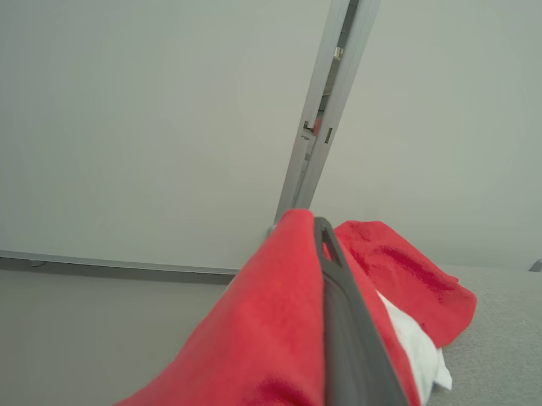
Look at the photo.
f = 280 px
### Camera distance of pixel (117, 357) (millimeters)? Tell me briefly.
536 millimeters from the camera.

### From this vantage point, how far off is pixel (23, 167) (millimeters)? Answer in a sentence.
Pixel (23, 167) sits about 553 millimeters away.

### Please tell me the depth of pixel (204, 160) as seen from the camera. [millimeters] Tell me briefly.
About 580 millimeters.

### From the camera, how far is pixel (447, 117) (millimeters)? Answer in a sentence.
The camera is 559 millimeters from pixel (447, 117).

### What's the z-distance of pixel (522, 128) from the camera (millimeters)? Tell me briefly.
565 millimeters or so.

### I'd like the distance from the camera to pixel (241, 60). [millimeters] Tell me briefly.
Around 493 millimeters.

